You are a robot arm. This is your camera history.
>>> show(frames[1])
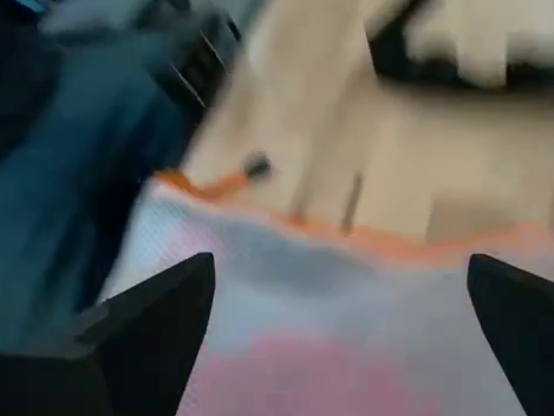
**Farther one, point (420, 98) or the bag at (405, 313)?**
point (420, 98)

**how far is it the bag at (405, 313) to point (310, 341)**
5.3 cm

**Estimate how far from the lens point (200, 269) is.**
9.3 cm

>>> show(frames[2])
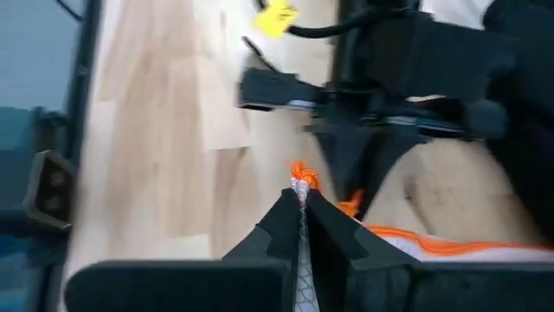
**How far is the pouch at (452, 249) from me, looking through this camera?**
23.5 cm

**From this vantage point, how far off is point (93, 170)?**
22.5 cm

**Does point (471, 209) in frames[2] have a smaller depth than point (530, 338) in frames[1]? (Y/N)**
N

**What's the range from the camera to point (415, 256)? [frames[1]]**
20.3 cm

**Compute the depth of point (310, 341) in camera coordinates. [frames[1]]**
20.6 cm

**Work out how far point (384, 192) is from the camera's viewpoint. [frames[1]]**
22.8 cm

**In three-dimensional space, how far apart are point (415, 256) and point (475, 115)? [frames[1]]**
10.0 cm

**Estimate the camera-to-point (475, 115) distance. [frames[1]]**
22.7 cm

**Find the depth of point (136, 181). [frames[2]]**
22.6 cm

